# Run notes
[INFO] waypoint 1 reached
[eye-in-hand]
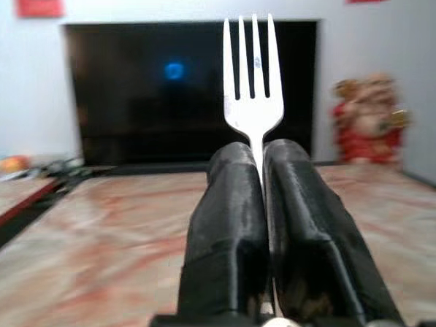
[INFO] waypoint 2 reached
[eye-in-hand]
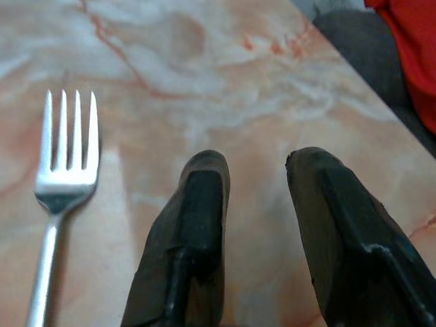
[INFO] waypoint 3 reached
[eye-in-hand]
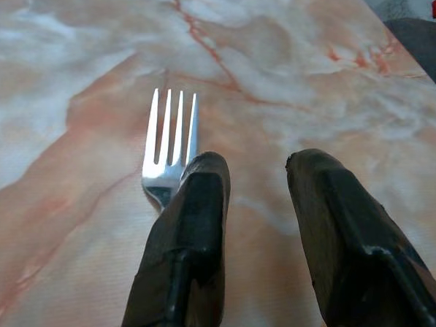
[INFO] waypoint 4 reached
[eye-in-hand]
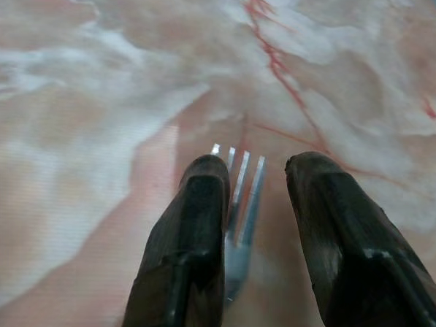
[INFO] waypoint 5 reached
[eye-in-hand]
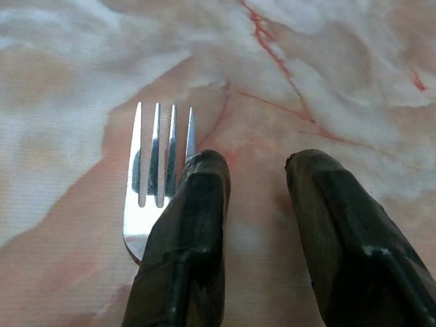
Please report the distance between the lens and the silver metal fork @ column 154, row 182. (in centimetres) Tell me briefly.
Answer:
Close to 10.5 cm.
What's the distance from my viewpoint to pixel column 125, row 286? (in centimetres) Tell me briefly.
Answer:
8.7 cm.
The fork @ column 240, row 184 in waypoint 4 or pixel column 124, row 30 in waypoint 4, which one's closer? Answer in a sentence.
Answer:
The fork @ column 240, row 184 in waypoint 4 is closer to the camera.
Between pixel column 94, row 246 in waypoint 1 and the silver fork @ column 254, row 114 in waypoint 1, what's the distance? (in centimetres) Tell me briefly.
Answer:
Looks like 52.8 cm.
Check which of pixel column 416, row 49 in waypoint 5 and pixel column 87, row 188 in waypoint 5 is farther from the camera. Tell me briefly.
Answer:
Farther: pixel column 416, row 49 in waypoint 5
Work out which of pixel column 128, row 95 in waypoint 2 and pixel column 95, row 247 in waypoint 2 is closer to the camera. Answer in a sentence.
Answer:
Pixel column 95, row 247 in waypoint 2 is in front.
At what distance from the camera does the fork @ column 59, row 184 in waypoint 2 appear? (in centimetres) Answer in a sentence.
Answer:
It's about 12.2 cm away.
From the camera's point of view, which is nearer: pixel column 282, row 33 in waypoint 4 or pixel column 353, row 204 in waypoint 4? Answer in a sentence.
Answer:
Pixel column 353, row 204 in waypoint 4 is the nearer one.
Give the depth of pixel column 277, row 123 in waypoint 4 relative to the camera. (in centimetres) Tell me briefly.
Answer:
Depth: 15.1 cm.
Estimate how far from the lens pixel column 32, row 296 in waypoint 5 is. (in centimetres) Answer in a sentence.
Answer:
The depth is 8.1 cm.
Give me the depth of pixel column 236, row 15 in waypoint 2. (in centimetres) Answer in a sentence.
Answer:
It's 25.2 cm away.
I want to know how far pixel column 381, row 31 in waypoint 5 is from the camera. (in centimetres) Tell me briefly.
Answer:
Approximately 20.6 cm.
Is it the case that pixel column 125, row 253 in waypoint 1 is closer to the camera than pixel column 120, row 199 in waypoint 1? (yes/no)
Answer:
Yes.
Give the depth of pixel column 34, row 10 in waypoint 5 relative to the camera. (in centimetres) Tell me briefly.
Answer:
13.5 cm or so.
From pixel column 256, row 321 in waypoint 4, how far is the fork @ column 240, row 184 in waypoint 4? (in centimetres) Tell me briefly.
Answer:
About 5.1 cm.
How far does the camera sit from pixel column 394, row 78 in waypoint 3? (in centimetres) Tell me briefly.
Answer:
Close to 22.3 cm.
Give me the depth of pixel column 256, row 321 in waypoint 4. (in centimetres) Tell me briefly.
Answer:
9.8 cm.
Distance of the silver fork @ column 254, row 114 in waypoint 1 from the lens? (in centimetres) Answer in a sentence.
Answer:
The depth is 11.1 cm.
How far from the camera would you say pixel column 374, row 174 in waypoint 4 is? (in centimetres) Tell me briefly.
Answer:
14.8 cm.
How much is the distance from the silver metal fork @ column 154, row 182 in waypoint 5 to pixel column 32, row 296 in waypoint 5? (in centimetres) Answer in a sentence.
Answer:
I'd say 4.7 cm.
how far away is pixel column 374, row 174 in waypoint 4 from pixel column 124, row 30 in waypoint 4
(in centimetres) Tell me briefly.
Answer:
Approximately 15.5 cm.
